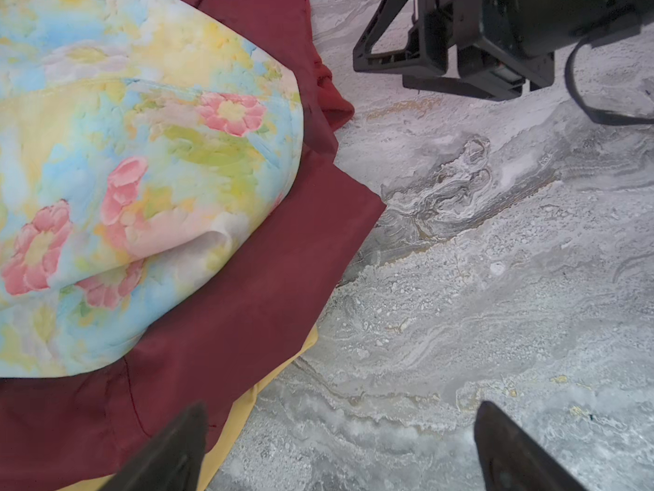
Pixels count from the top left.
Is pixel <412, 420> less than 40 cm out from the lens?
yep
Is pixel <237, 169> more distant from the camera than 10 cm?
yep
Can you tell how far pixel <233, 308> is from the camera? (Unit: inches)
7.9
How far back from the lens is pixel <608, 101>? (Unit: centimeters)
25.1
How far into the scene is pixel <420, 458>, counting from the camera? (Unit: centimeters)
23.0
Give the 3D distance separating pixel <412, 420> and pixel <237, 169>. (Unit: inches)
8.2
